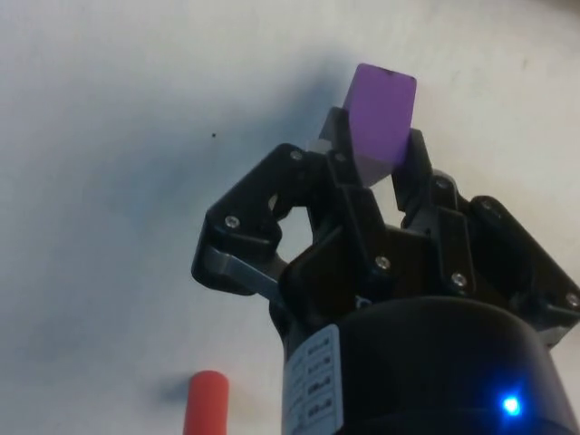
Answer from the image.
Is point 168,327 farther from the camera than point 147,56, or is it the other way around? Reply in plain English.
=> Of point 168,327 and point 147,56, the more remote from the camera is point 168,327.
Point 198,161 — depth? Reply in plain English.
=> From the lens, point 198,161 is about 31.3cm away.
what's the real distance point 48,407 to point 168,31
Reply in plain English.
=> The vector from point 48,407 to point 168,31 has a length of 29.3cm.
